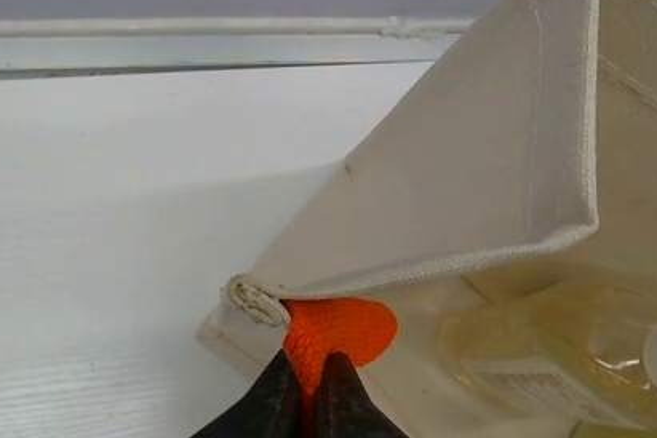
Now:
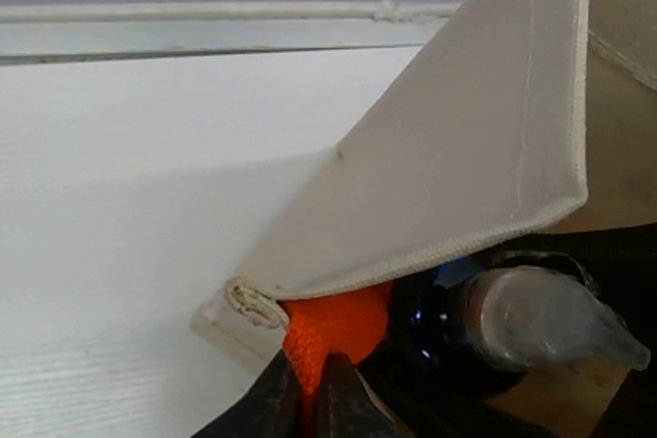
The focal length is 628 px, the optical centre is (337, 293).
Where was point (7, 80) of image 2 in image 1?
[16, 93]
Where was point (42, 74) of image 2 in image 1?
[51, 87]
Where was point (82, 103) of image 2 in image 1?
[90, 116]
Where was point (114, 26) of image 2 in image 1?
[123, 40]
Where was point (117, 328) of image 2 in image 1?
[122, 341]
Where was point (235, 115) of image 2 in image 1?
[242, 129]
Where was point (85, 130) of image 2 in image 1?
[93, 143]
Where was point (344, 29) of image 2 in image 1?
[351, 45]
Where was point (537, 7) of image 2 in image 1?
[549, 25]
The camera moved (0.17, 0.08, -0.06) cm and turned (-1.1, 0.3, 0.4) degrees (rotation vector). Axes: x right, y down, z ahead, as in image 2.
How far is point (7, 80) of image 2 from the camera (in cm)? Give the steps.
In image 1: (16, 93)
Lens distortion: small
Corrected for the turn = (16, 93) rotated by (1.1, -0.3, -0.4) degrees = (8, 81)
Shift in x = 8 − 7 = 1 px, too small to triangulate
Depth ≈ 34.7 cm
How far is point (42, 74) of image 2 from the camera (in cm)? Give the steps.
In image 1: (51, 87)
Lens distortion: small
Corrected for the turn = (51, 87) rotated by (1.1, -0.3, -0.4) degrees = (44, 75)
Shift in x = 44 − 42 = 2 px, too small to triangulate
Depth ≈ 35.2 cm
